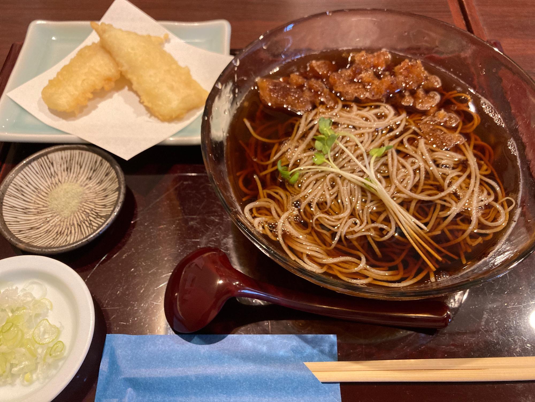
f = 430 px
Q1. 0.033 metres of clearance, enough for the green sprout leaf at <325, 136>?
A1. yes

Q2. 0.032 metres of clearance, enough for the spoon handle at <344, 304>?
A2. yes

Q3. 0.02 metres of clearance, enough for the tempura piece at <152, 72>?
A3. no

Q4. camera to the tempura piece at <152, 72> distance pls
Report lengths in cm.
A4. 34.8

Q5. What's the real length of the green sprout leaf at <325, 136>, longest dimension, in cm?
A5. 2.3

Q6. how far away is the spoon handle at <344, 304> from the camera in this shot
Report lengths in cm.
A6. 25.3

